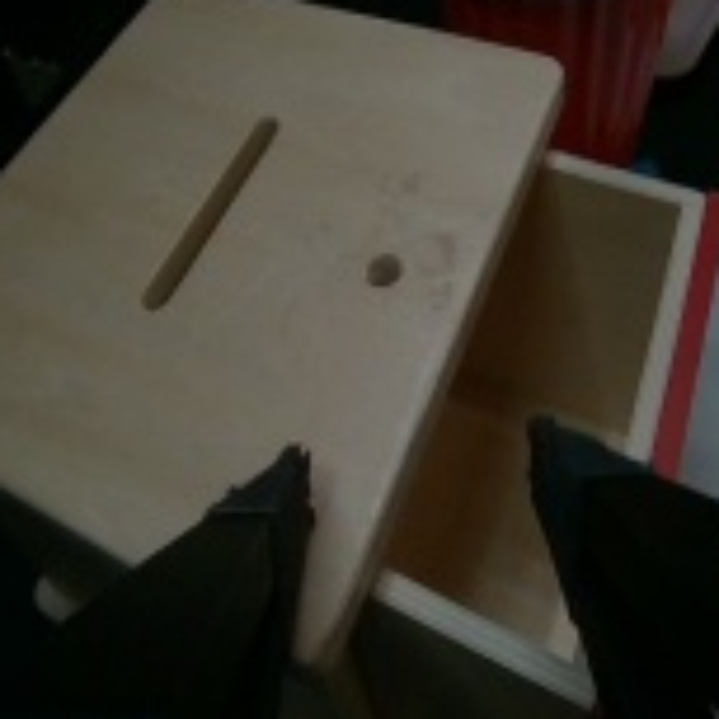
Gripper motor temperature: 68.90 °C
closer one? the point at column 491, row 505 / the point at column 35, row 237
point at column 35, row 237
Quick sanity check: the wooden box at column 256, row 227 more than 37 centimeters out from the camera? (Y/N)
N
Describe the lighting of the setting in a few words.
Dim, with dark surroundings
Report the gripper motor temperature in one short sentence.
The gripper motor temperature is 68.90 °C.
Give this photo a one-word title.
Woodwork
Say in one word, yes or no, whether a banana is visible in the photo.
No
